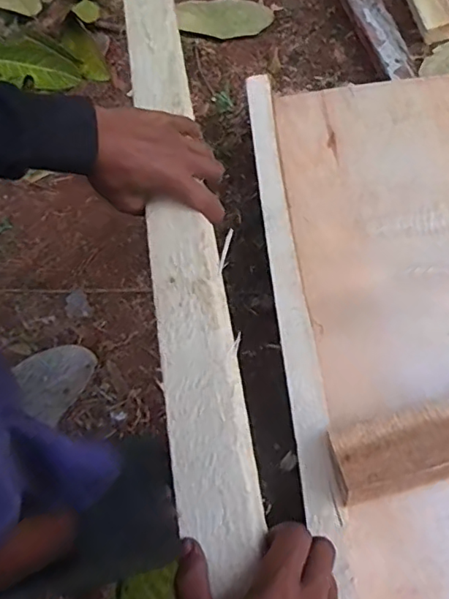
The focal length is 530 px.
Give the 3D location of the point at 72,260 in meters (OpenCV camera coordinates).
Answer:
(-0.217, -0.063, 0.803)

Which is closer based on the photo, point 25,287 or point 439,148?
point 439,148

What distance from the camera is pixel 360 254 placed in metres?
0.679

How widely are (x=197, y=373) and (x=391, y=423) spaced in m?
0.199

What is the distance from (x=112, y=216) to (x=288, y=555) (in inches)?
21.66

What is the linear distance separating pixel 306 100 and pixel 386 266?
288mm

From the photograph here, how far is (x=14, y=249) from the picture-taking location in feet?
2.721

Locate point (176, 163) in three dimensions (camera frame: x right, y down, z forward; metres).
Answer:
(-0.044, -0.127, 0.484)

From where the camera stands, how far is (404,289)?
65.7 cm

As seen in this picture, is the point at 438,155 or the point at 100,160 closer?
the point at 100,160

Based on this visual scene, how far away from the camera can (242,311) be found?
28.13 inches

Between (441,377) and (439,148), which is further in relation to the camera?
(439,148)

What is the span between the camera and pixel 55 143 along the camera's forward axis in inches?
16.90

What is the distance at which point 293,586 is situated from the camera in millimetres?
373

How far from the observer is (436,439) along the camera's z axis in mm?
512

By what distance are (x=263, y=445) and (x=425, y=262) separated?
29.5 centimetres

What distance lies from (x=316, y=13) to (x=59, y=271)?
2.120 feet

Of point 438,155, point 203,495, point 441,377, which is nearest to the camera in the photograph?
point 203,495

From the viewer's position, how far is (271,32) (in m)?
0.907

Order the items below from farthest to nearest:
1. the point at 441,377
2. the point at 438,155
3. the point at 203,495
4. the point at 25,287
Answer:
the point at 25,287 → the point at 438,155 → the point at 441,377 → the point at 203,495

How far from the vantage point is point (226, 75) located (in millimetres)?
880

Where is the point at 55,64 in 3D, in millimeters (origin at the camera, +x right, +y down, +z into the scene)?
(-318, -441, 967)

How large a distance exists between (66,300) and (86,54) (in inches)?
19.70
